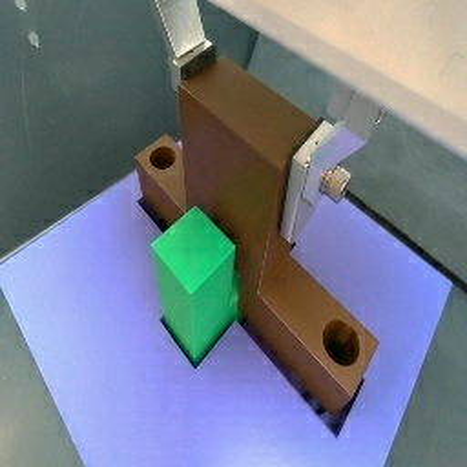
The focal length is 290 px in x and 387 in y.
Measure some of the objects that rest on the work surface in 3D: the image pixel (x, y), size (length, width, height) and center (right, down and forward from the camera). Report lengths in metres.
- green rectangular block: [194, 259], [0.033, 0.033, 0.053], [-0.020, 0.023, 0.158] m

